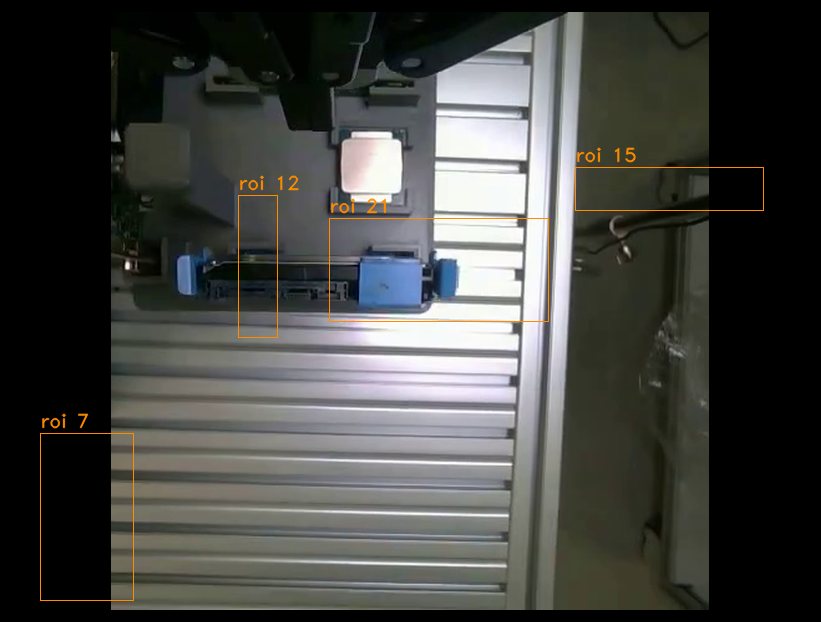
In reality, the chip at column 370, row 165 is 4.1 cm wide.
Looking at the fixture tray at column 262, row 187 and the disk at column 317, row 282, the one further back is the fixture tray.
